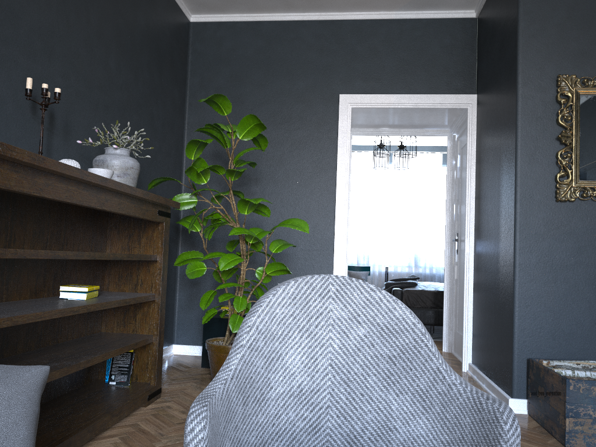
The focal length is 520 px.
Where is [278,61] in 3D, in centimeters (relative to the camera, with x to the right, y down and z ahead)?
(-17, -149, 452)

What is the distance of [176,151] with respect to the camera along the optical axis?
4386mm

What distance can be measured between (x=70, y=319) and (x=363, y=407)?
206cm

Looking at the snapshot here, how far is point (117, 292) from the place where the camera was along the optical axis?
3061 mm

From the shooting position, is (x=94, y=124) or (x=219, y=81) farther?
(x=219, y=81)

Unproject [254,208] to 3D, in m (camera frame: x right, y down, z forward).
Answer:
(-0.29, -0.15, 3.39)

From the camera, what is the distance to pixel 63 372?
2087mm

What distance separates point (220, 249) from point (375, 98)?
1855 millimetres

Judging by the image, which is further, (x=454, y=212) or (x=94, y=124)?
(x=454, y=212)

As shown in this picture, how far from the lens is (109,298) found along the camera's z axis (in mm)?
2641

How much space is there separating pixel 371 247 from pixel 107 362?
6300 millimetres

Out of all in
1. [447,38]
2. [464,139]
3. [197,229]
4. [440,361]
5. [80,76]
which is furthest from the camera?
[464,139]

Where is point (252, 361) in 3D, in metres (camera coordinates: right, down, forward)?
(-0.10, 0.29, 1.14)

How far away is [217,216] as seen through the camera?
3.44 metres

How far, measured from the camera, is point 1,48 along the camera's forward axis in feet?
7.33

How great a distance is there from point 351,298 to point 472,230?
321 centimetres

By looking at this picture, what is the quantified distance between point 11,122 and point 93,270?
0.99 meters

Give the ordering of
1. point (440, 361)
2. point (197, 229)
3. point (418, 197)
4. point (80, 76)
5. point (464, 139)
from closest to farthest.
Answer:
point (440, 361) < point (80, 76) < point (197, 229) < point (464, 139) < point (418, 197)

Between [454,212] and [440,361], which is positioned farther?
[454,212]

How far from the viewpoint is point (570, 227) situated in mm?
3082

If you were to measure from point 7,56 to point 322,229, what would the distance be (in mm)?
2694

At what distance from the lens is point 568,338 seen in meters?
3.04

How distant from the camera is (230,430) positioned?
1061 millimetres
